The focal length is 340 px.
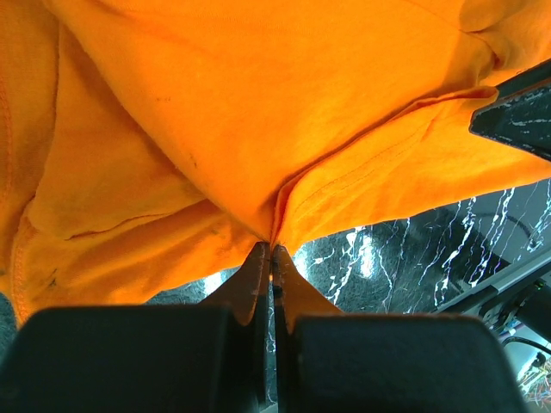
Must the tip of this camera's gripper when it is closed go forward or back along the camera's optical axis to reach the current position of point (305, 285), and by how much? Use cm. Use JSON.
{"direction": "back", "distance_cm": 5.3}

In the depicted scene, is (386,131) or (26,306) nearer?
(26,306)

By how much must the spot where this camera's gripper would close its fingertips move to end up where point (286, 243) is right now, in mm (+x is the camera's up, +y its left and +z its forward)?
(3, -7, 18)

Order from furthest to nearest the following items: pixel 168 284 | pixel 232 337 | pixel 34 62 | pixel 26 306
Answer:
1. pixel 168 284
2. pixel 26 306
3. pixel 34 62
4. pixel 232 337

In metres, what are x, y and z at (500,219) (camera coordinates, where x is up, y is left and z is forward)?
(-0.010, -0.223, 0.331)

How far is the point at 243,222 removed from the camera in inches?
5.99

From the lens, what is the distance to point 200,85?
119 mm

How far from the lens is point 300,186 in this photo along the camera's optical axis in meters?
0.158

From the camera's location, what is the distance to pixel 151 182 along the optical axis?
4.99 inches

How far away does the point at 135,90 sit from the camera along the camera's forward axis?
4.23 inches

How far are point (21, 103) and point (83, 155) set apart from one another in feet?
0.072

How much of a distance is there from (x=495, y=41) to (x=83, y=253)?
224mm

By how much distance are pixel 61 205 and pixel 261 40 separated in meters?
0.091

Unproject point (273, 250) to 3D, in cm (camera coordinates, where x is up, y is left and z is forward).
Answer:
(-1.6, 0.1, 13.4)

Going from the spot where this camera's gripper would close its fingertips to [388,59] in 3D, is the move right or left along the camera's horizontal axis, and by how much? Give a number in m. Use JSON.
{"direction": "right", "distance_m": 0.054}

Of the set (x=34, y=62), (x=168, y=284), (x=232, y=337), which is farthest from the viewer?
(x=168, y=284)

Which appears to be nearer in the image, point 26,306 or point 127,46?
point 127,46

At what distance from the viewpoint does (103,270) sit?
0.453 feet

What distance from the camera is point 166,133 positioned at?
11.9cm

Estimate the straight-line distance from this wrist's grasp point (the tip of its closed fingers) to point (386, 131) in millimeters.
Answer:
86

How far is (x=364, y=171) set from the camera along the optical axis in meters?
0.178

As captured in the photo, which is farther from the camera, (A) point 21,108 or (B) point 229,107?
(B) point 229,107

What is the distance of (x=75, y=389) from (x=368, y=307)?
284 millimetres

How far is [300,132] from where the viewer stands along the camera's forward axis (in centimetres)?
14.9

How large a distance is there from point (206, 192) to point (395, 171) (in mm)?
119

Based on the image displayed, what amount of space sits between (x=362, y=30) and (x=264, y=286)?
0.373 feet

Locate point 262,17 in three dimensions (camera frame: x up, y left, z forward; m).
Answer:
(0.069, 0.005, 0.119)
